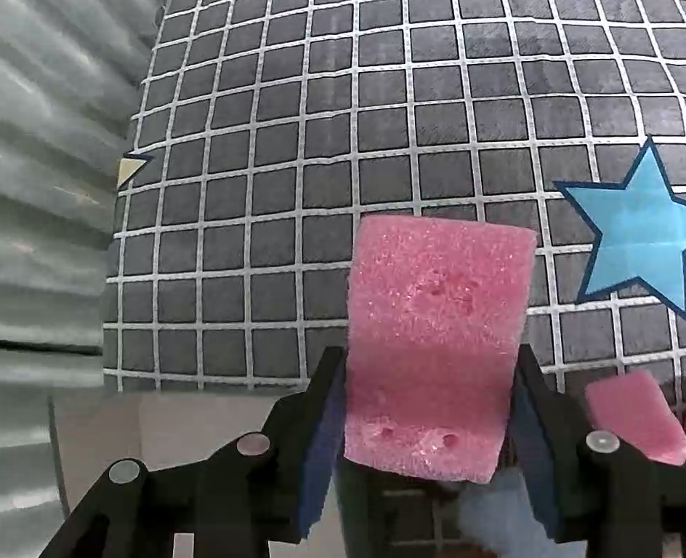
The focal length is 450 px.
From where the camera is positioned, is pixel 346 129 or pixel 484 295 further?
pixel 346 129

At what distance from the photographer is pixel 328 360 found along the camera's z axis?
0.359 feet

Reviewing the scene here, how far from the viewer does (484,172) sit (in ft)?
0.932

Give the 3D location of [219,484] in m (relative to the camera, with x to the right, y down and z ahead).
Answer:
(-0.023, 0.036, 0.072)

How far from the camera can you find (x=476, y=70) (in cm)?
29.6

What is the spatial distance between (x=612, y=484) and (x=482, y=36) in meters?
0.333

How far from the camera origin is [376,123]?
307mm

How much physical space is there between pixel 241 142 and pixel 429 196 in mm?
155

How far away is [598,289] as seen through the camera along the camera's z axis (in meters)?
0.253

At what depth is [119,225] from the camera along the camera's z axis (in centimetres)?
35.8

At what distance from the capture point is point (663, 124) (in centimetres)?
25.0

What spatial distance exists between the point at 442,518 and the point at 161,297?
26.0 cm

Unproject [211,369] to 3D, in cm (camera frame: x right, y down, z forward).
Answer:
(-9.8, 6.6, 31.5)

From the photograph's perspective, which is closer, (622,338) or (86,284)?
(622,338)

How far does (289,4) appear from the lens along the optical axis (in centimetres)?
34.8

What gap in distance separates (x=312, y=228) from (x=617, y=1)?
32.1 cm

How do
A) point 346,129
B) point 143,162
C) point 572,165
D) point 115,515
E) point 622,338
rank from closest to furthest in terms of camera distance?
point 115,515, point 622,338, point 572,165, point 346,129, point 143,162

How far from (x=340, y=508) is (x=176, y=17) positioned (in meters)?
0.455

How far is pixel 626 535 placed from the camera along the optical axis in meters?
0.049

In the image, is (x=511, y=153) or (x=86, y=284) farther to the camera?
(x=86, y=284)

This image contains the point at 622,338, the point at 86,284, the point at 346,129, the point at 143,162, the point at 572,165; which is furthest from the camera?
the point at 86,284

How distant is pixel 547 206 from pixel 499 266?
0.664 ft

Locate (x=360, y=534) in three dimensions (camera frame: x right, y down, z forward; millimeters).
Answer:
(4, 129, 199)
